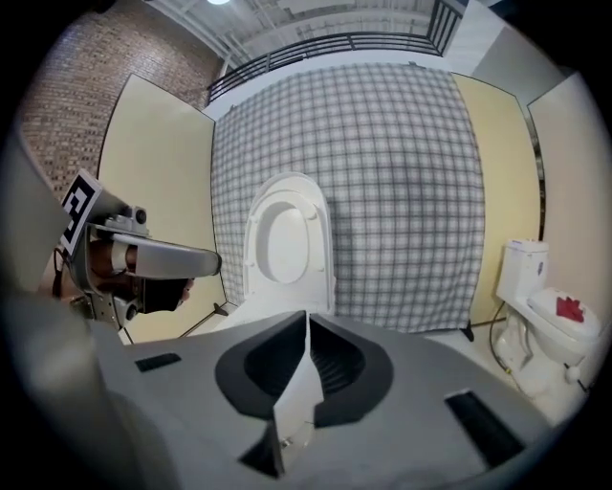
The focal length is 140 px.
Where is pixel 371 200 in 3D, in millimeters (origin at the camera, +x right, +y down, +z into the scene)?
(315, -203, 652)

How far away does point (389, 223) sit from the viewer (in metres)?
0.648

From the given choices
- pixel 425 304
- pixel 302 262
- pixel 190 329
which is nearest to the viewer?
pixel 302 262

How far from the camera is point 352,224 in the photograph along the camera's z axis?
2.287 ft

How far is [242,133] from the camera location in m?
0.861

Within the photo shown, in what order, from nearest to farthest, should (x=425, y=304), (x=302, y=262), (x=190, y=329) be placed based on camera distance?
(x=302, y=262), (x=425, y=304), (x=190, y=329)

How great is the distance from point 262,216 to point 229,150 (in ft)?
2.712

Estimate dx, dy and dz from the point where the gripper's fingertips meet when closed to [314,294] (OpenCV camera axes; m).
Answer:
(0.033, 0.141, 0.406)

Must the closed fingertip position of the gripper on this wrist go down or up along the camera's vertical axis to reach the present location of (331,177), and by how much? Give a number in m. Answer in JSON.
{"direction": "up", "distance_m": 0.379}

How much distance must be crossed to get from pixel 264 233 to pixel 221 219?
0.720 meters

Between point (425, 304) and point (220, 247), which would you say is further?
point (220, 247)

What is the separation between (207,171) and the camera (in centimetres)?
103.3

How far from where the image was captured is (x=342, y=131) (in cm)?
62.7

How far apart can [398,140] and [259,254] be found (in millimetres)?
867

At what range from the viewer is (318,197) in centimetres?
51.1

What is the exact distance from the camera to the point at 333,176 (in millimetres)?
683

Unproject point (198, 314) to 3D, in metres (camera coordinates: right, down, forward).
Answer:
(-0.881, 0.588, 0.930)

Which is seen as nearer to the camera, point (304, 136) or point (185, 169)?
point (304, 136)

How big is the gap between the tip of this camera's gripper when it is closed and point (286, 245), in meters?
0.491

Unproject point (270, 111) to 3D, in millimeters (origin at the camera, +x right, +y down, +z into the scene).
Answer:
(-244, -864, 742)

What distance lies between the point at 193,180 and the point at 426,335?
2043 millimetres

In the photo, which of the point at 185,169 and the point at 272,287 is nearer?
the point at 272,287

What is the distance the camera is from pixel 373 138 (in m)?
0.593

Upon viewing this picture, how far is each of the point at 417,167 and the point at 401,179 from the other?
112 mm

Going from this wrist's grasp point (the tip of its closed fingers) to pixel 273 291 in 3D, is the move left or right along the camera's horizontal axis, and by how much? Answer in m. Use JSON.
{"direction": "left", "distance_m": 0.128}

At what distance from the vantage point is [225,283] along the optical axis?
1.188 meters

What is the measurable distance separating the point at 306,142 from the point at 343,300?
2.986 ft
